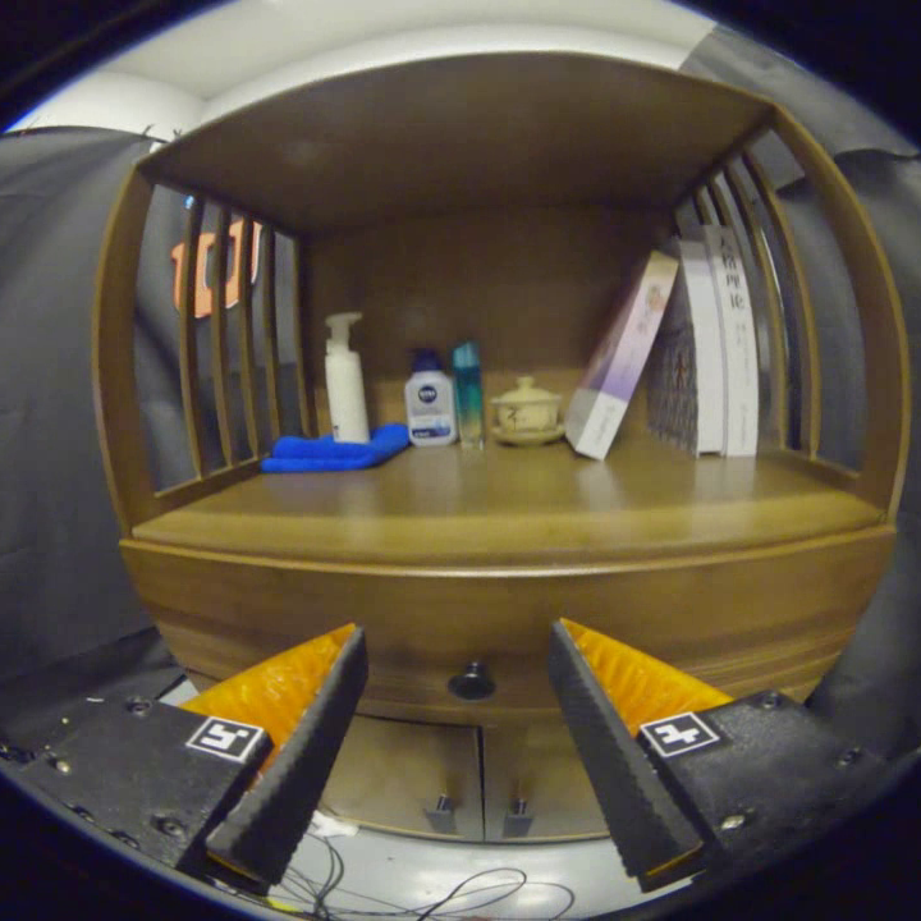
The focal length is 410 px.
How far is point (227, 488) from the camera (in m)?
0.36
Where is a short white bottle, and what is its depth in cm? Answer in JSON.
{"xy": [430, 401], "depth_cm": 50.7}
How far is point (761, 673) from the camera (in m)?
0.17
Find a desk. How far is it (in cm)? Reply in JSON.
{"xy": [511, 505], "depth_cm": 27.0}
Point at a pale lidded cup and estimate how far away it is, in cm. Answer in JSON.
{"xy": [527, 411], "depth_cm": 45.0}
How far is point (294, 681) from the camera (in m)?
0.10
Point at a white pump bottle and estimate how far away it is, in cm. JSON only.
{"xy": [346, 380], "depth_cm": 47.5}
